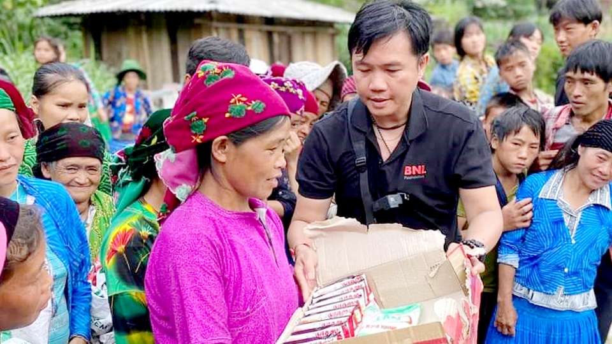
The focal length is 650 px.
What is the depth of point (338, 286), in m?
1.98
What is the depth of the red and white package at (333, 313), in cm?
176.3
